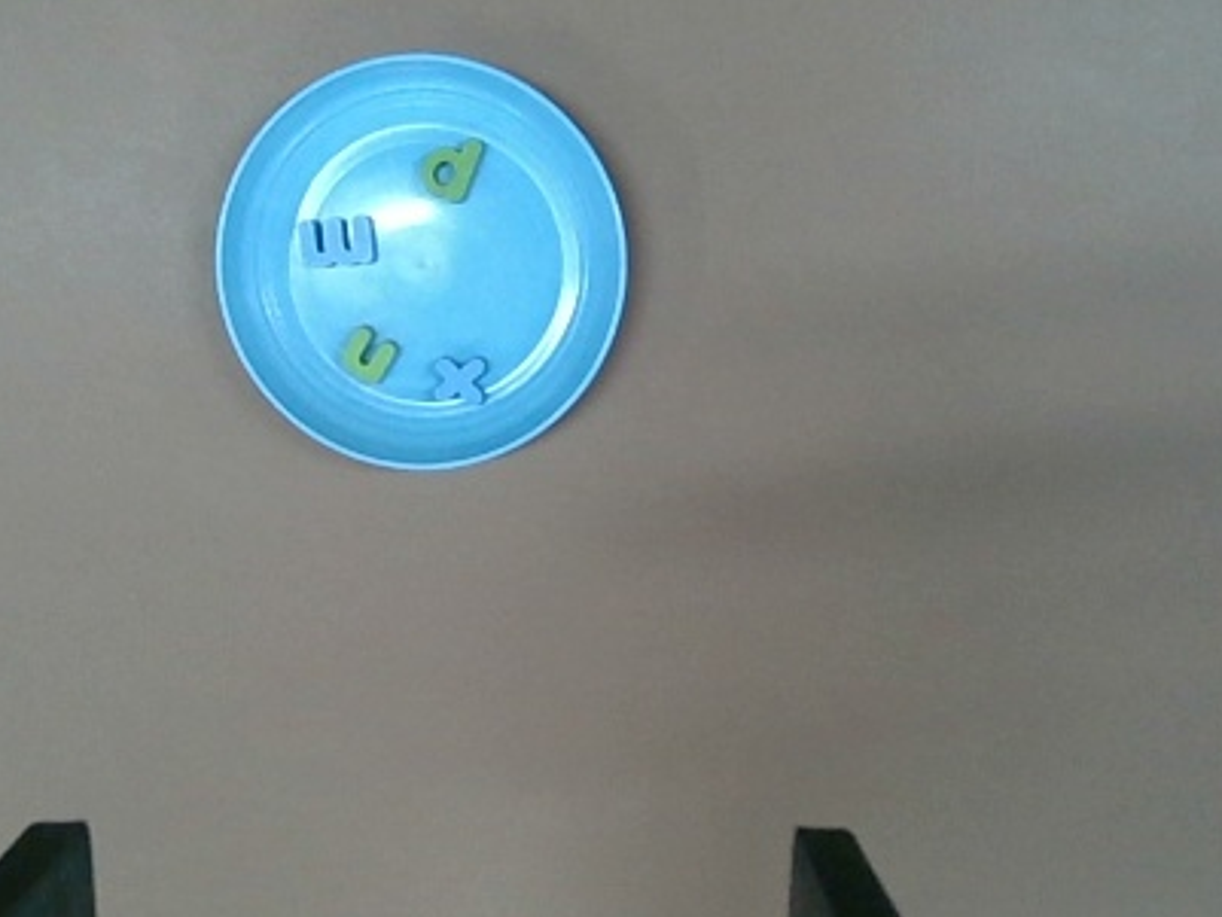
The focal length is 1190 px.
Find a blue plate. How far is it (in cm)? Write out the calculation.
Location: (422, 251)
Endpoints: (422, 56), (422, 467)
Apparent size = 467 − 56 = 411 px
Actual size ≈ 19.9 cm
Distance from the camera = focal length × actual size / apparent size = 1190 × 19.9 / 411 = 57.6 cm
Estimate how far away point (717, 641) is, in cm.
62.8
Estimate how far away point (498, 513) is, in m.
0.620
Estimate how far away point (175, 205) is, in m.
0.597
